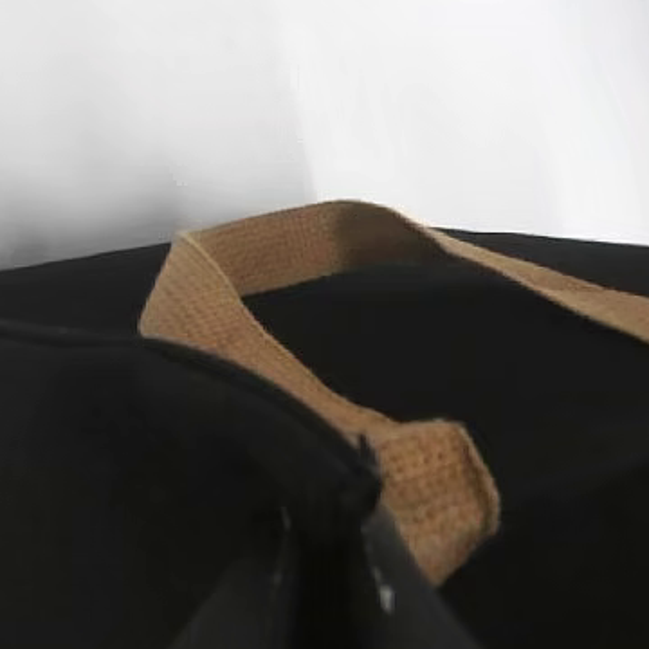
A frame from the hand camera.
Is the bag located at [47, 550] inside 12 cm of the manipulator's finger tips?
yes

